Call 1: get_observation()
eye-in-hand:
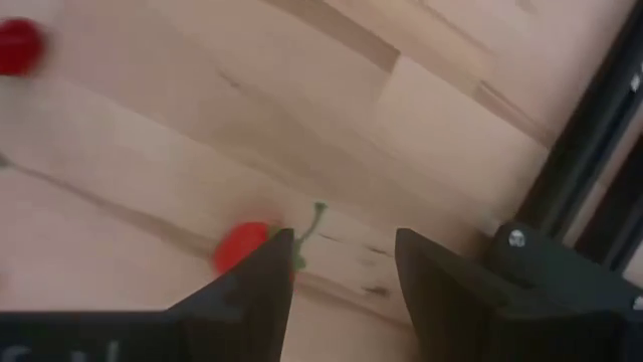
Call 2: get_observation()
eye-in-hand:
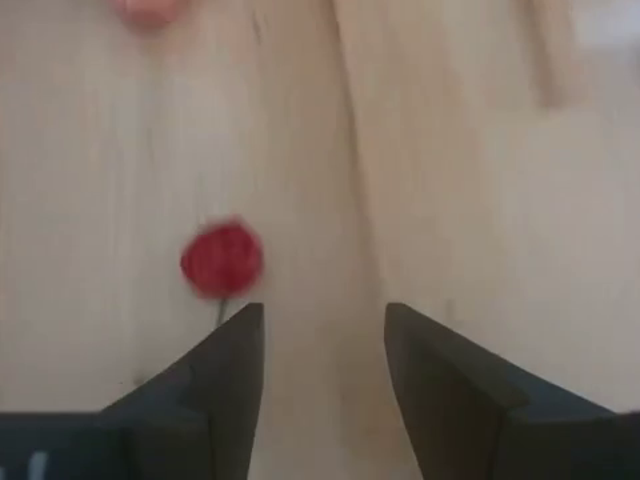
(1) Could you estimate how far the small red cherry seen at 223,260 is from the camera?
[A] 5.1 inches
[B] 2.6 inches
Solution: [A]
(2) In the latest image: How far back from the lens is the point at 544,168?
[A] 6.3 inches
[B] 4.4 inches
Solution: [A]
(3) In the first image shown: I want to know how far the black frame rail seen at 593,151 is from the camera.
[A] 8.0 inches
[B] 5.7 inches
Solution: [A]
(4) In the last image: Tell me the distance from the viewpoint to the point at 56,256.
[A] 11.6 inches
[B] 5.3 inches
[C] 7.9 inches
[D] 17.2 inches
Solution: [B]
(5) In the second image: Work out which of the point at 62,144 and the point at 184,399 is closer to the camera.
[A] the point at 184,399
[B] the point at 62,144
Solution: [A]
